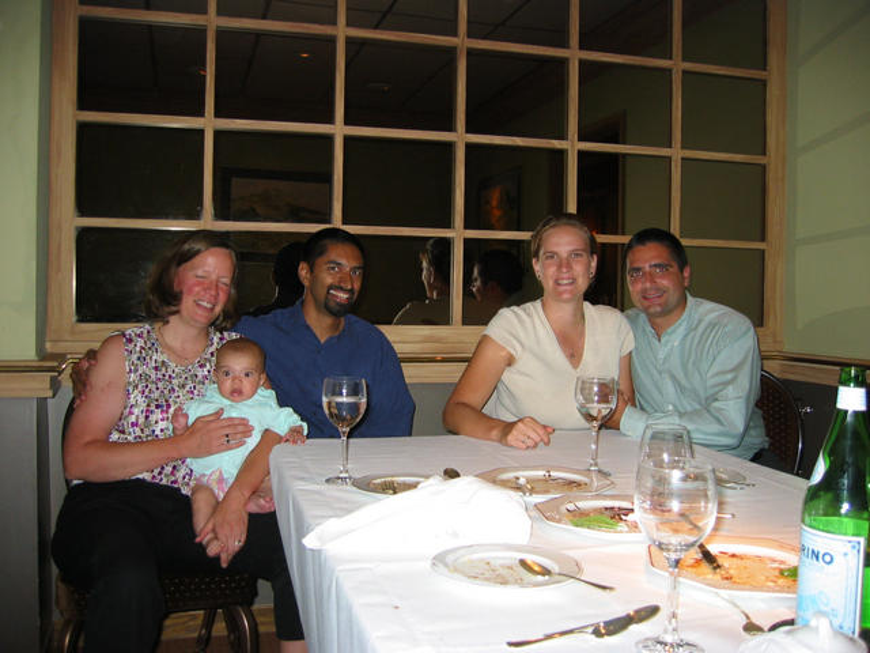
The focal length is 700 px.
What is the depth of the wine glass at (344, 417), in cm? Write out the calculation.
Edges: (344, 376), (344, 484)
Actual size across the line of sight: about 20.6 cm
Apparent size = 484 - 376 = 108 px
Depth = focal length * actual size / apparent size = 700 * 20.6 / 108 = 133.5 cm
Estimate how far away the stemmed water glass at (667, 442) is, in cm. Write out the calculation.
Edges: (640, 442), (692, 442)
Actual size across the line of sight: about 6.1 cm
Apparent size = 692 - 640 = 52 px
Depth = focal length * actual size / apparent size = 700 * 6.1 / 52 = 82.1 cm
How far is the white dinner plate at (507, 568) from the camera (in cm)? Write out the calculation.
Edges: (432, 567), (581, 567)
Actual size across the line of sight: about 17.2 cm
Apparent size = 581 - 432 = 149 px
Depth = focal length * actual size / apparent size = 700 * 17.2 / 149 = 80.8 cm
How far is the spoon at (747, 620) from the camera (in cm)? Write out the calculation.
Edges: (716, 593), (760, 633)
Actual size across the line of sight: about 5.7 cm
Apparent size = sqrt((760 - 716)^2 + (633 - 593)^2) = 59 px
Depth = focal length * actual size / apparent size = 700 * 5.7 / 59 = 67.6 cm
